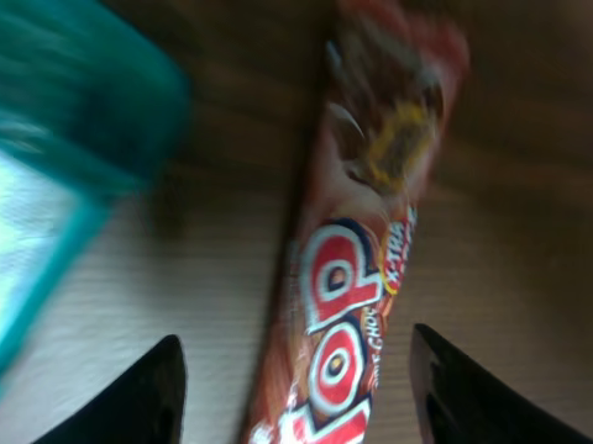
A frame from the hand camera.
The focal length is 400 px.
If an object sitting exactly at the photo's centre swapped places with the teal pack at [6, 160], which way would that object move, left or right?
Left
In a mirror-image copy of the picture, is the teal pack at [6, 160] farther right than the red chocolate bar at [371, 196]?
Yes
